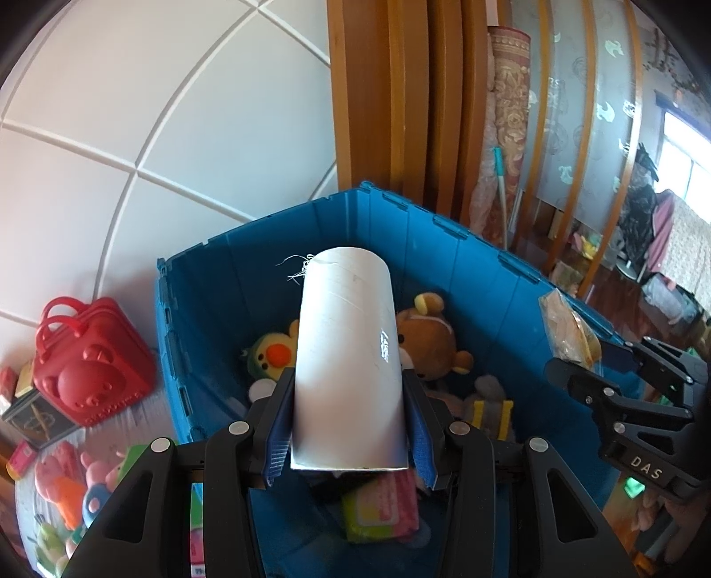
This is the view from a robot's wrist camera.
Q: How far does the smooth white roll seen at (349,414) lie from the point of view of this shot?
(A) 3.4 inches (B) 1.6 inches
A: (A) 3.4 inches
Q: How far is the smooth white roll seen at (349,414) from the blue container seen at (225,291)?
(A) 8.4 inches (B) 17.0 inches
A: (B) 17.0 inches
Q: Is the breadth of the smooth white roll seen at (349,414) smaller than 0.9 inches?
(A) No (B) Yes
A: (A) No
